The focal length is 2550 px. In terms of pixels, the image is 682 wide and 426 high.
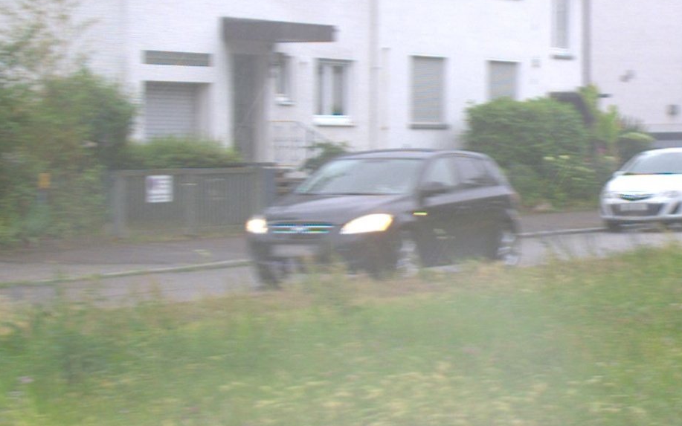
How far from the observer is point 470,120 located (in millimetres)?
54018

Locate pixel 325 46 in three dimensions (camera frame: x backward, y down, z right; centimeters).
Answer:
(-4817, -312, -29)

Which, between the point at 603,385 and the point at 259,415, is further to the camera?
the point at 603,385

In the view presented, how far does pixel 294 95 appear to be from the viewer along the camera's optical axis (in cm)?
4717

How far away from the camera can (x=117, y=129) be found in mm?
40947

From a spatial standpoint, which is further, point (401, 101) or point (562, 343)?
point (401, 101)

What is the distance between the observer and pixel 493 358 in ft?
40.7

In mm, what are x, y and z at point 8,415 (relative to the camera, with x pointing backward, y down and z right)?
(-10224, 804, -1329)

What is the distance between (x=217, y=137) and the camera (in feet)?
136

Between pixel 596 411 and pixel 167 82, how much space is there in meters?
33.8

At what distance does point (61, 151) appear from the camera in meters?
35.7

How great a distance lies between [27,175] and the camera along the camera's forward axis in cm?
3554

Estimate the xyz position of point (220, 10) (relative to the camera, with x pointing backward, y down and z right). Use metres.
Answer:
(-44.79, -3.54, -2.11)

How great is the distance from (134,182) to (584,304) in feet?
68.3

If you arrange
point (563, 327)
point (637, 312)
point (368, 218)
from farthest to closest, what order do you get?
point (368, 218) → point (637, 312) → point (563, 327)

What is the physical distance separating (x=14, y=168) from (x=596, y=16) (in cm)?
2695

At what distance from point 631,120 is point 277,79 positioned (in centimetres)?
1184

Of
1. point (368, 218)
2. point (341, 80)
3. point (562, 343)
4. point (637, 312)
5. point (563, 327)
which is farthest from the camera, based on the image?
point (341, 80)

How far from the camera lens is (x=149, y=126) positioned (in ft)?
135

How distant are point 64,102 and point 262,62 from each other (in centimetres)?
1153

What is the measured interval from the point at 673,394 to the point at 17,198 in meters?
24.1

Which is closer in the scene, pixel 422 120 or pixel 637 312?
pixel 637 312

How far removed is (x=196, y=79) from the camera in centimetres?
4470
